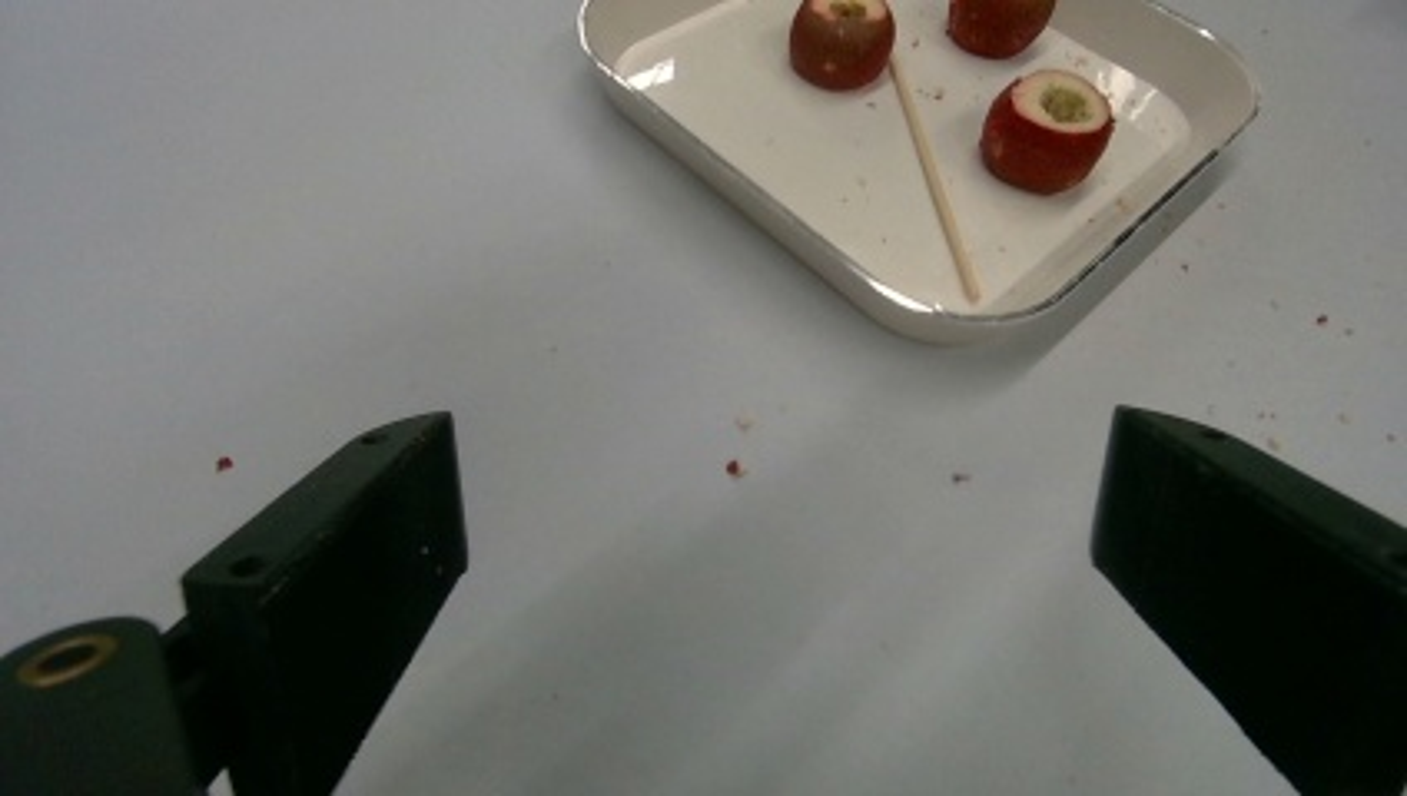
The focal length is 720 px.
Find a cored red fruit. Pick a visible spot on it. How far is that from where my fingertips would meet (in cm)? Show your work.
Where the fingertips would meet: pixel (765, 446), depth ≈ 11.4 cm
Cored red fruit: pixel (1046, 131), depth ≈ 17.6 cm
Ahead = object depth - fingertip depth = 17.6 - 11.4 = 6.2 cm
Right of the fingertips ≈ 7.4 cm
Down from the fingertips ≈ -7.3 cm
Total distance = sqrt(ahead^2 + right^2 + down^2) = sqrt(6.2^2 + 7.4^2 + (-7.3)^2) = 12.1 cm
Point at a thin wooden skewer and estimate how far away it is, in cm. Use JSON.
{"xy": [897, 71], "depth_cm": 21.2}
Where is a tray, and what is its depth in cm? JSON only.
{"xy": [798, 147], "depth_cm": 19.5}
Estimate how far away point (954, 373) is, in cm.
16.4
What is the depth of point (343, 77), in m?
0.204
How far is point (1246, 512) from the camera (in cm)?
7.0
